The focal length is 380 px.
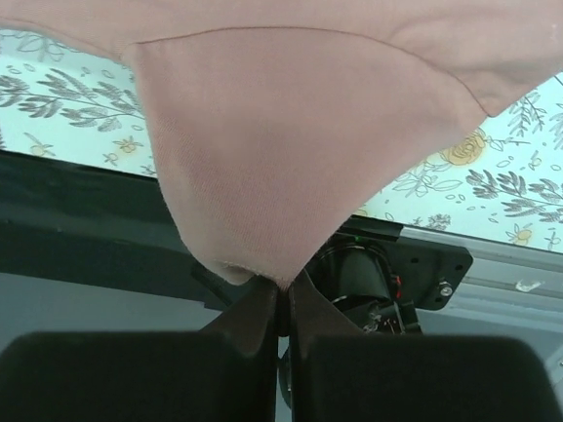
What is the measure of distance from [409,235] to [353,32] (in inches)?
6.54

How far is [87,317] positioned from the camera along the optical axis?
0.37 metres

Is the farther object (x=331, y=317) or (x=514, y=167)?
(x=514, y=167)

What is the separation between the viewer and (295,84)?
21.2 centimetres

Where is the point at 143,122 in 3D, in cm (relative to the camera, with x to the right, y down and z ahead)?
(-9.1, -5.9, 25.6)

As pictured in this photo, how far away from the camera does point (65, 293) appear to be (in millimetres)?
350

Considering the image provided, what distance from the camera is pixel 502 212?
0.964 ft

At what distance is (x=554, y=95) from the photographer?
0.24 m

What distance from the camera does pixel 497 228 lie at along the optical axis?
11.91 inches

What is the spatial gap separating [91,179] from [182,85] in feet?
0.39

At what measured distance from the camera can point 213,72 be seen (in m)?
0.21

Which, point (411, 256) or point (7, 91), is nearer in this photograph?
point (7, 91)

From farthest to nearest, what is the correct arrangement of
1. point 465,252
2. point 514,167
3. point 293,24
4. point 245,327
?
1. point 465,252
2. point 514,167
3. point 293,24
4. point 245,327

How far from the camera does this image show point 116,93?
246 millimetres

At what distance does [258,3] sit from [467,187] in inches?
7.61

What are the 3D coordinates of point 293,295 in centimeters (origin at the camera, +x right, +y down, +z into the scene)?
(0.3, 2.2, 10.1)

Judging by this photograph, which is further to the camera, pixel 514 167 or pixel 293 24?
pixel 514 167

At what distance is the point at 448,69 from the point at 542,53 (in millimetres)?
50

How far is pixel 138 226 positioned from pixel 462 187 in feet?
0.82

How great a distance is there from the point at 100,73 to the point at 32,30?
39 mm

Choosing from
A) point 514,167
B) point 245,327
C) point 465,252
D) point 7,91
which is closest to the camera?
point 245,327

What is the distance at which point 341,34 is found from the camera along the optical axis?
0.21m

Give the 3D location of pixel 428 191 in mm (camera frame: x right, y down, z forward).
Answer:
(110, -15, 284)
